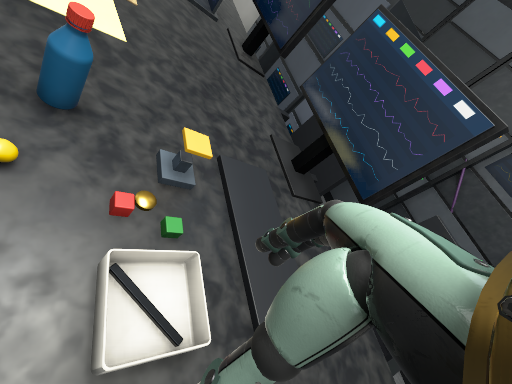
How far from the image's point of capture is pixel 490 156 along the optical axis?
1871 millimetres

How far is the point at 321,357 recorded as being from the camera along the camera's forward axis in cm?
7.5

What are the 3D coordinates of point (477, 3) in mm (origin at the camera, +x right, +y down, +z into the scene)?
(1821, -1550, 2082)

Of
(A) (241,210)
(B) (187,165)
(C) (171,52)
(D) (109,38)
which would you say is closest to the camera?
(B) (187,165)

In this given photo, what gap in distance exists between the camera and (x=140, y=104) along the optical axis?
0.554 m

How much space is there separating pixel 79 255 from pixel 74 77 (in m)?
0.265

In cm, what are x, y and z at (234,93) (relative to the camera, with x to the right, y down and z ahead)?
(-7.7, -35.2, 90.4)

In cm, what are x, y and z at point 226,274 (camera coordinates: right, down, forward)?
(-5.4, 15.2, 46.6)

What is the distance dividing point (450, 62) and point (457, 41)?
0.180m

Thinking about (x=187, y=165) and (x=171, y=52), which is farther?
(x=171, y=52)

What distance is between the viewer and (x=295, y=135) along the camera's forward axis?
5.241ft

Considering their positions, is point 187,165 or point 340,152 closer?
point 187,165

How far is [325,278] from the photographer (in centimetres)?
7.3

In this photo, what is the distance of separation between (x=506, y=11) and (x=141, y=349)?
3054 mm

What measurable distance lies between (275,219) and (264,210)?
38mm

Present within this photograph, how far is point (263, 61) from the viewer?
2621 mm

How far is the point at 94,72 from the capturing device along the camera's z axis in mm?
515

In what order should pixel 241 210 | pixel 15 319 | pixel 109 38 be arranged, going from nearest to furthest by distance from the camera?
1. pixel 15 319
2. pixel 241 210
3. pixel 109 38

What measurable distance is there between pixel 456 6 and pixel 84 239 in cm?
330.6

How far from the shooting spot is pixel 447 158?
0.545 m

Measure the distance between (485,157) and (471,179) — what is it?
7.07 inches

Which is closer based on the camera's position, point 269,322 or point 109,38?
point 269,322

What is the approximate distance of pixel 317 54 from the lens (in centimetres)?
207.9
